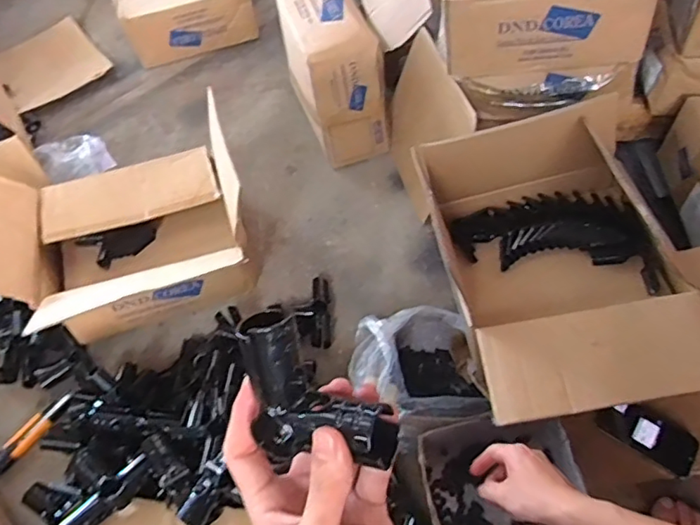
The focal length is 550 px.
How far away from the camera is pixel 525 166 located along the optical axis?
0.90m

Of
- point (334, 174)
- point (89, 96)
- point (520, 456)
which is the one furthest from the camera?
point (89, 96)

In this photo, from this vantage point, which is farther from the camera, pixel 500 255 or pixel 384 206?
pixel 384 206

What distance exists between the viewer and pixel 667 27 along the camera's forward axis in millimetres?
947

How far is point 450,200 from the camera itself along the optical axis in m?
0.95

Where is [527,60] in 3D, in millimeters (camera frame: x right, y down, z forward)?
(296, -336, 898)

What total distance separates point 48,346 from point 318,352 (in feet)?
1.57

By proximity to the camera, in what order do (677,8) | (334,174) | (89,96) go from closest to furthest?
(677,8), (334,174), (89,96)

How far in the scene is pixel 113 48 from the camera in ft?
5.28

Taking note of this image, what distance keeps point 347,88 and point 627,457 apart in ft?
2.61

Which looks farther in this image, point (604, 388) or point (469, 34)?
point (469, 34)

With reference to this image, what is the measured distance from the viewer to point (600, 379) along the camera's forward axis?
0.66 metres

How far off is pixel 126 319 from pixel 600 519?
2.637ft

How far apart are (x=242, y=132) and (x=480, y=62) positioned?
0.63 m

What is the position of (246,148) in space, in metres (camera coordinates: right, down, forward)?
(-0.241, -0.268, 1.307)

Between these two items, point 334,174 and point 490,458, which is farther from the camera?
point 334,174

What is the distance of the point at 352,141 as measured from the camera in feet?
3.83

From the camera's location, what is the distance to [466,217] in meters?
0.97

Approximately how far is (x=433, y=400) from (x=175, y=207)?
0.60 meters

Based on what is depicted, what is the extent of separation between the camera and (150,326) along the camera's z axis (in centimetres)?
103.5

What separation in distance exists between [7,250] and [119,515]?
47.3 cm

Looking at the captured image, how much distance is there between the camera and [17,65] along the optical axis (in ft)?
4.90

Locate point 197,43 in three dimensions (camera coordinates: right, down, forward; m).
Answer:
(-0.405, -0.584, 1.495)
